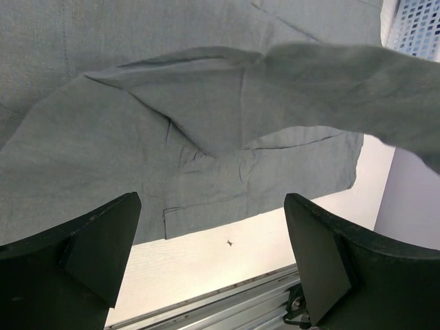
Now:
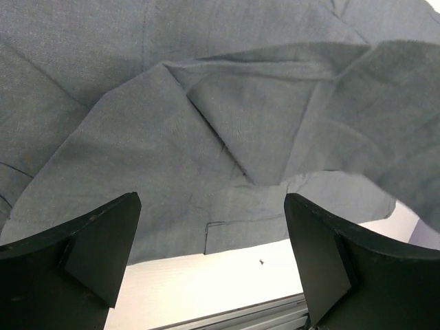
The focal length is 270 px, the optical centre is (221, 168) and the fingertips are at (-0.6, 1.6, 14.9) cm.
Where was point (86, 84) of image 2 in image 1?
[15, 93]
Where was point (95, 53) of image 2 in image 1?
[19, 64]
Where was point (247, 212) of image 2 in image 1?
[202, 195]
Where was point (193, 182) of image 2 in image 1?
[142, 172]
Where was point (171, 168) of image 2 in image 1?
[116, 162]
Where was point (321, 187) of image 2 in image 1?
[275, 164]
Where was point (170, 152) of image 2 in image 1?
[111, 146]
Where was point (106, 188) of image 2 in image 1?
[55, 187]
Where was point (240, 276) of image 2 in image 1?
[210, 258]
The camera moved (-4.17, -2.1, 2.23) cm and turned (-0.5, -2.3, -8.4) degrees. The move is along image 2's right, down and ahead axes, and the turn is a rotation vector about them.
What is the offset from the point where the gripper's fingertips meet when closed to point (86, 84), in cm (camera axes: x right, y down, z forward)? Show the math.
Same point in image 1: (15, 93)
Lens distortion: small
Corrected for the turn = (15, 93) rotated by (0.5, 2.3, 8.4) degrees = (44, 65)
Shift in x = 44 - 86 = -42 px
Pixels from centre = 44 - 221 = -177 px
Depth = (focal length * move right - pixels from centre * move ahead) / shift = (270 * (-4.17) - (-177) * 2.23) / (-42) = (-1125.9 - (-394.71)) / (-42) = -731.19 / (-42) = 17.4 cm
Right of the camera ≈ -8.8 cm
Down from the camera ≈ -5.5 cm
From the fingertips = (right, down, depth) - fingertips = (-8.8, -5.5, 17.4) - (-0.6, 1.6, 14.9) = (-8.2, -7.1, 2.5) cm
Between the fingers? no
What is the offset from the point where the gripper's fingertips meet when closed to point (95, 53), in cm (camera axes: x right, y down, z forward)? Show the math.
Same point in image 1: (19, 64)
Lens distortion: small
Corrected for the turn = (19, 64) rotated by (0.5, 2.3, 8.4) degrees = (52, 37)
Shift in x = 52 - 95 = -43 px
Pixels from centre = 52 - 221 = -169 px
Depth = (focal length * move right - pixels from centre * move ahead) / shift = (270 * (-4.17) - (-169) * 2.23) / (-43) = (-1125.9 - (-376.87)) / (-43) = -749.03 / (-43) = 17.4 cm
Right of the camera ≈ -8.3 cm
Down from the camera ≈ -7.6 cm
From the fingertips = (right, down, depth) - fingertips = (-8.3, -7.6, 17.4) - (-0.6, 1.6, 14.9) = (-7.7, -9.2, 2.5) cm
Between the fingers? no
